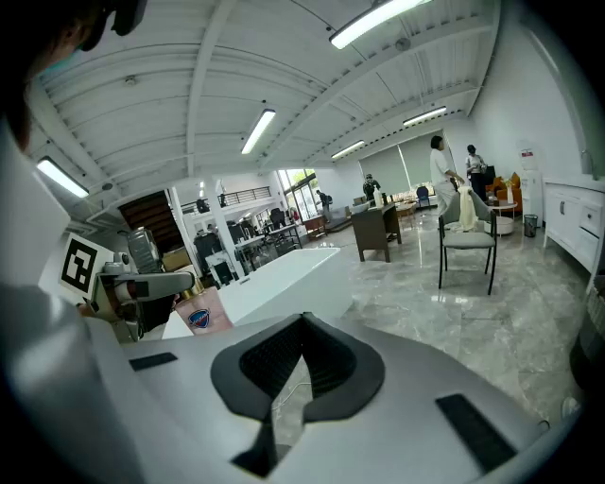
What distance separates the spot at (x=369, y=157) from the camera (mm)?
The depth is 4477mm.
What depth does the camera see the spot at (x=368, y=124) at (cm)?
The spot at (x=368, y=124) sits about 283cm away.
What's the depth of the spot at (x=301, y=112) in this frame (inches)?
It's roughly 82in from the lens.
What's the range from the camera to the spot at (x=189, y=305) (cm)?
The spot at (x=189, y=305) sits about 16cm away.
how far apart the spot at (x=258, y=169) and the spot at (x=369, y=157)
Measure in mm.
It comes to 3897mm.
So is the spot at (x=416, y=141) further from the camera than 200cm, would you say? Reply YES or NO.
YES
